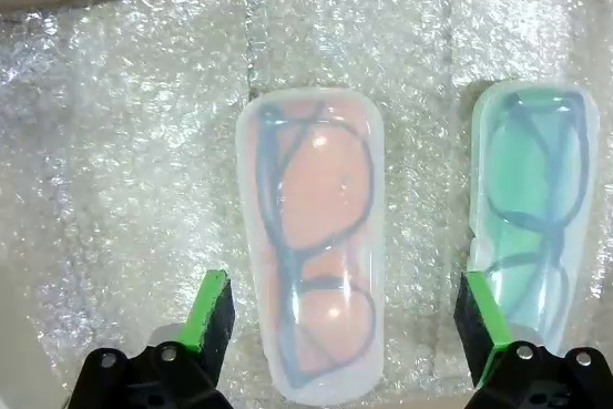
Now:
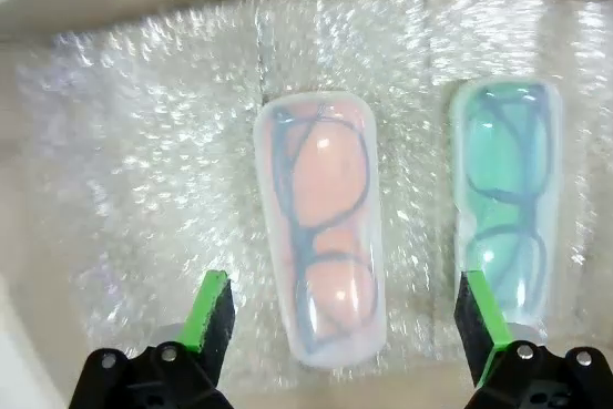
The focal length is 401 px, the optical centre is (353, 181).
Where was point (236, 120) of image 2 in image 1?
[218, 116]
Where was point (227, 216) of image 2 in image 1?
[205, 228]
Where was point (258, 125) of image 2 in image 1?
[243, 124]
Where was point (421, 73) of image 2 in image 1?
[439, 71]
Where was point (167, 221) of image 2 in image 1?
[138, 229]
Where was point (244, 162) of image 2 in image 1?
[225, 166]
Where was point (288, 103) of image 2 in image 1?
[279, 100]
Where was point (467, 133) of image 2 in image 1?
[489, 145]
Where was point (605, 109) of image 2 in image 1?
out of view
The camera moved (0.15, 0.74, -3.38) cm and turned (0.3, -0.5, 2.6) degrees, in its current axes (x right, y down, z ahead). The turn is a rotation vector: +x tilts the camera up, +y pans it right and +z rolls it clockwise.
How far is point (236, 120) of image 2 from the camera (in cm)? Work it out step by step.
In image 1: (218, 116)
Lens distortion: too large to triangulate
Depth by eye ≈ 20.8 cm
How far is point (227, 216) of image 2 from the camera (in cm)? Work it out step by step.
In image 1: (205, 228)
Lens distortion: too large to triangulate
Depth by eye ≈ 22.3 cm
